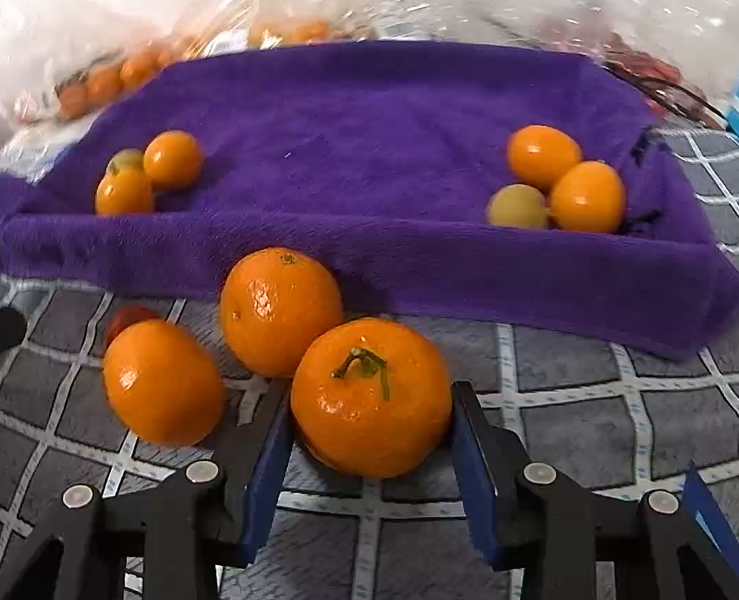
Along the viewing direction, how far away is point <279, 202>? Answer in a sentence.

In camera coordinates, point <279, 202> has a depth of 199 millimeters.

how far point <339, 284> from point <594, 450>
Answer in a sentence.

The estimated distance from point <594, 450> to point <339, 284> is 101 millimeters.

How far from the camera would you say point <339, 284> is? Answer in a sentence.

From where the picture was taken, point <339, 284> is about 148 millimeters away.

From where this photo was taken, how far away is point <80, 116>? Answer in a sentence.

From the lens, point <80, 116> is about 342 millimeters away.

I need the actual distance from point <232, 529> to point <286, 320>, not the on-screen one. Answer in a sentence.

The straight-line distance between point <232, 529> and point <286, 320> is 65 millimeters.

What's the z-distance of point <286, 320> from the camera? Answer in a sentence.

Relative to the camera, point <286, 320> sits at a depth of 121 millimeters.

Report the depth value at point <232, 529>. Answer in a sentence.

From where the picture was taken, point <232, 529> is about 67 millimeters away.

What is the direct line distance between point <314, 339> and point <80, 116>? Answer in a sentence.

The estimated distance from point <80, 116> to point <314, 339> is 414 millimeters.

